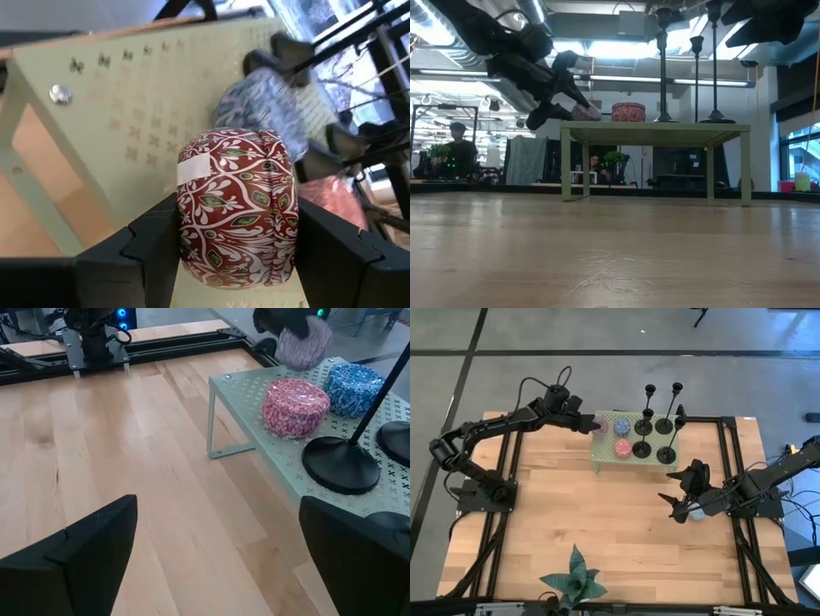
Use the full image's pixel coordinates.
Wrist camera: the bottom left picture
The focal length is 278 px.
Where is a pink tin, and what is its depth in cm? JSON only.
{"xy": [296, 404], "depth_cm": 26.0}
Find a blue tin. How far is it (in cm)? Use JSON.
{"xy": [354, 385], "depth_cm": 29.3}
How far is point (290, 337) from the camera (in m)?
0.334
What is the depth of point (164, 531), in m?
0.356
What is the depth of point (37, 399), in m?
0.527
